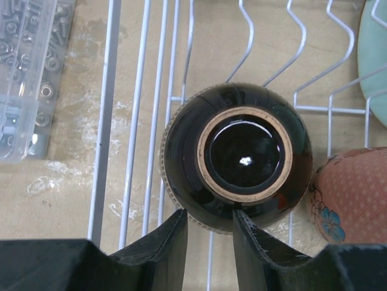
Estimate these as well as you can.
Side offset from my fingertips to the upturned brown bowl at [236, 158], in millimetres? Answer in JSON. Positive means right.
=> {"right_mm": 15}
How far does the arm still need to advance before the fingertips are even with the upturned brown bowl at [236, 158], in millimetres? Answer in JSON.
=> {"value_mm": 20}
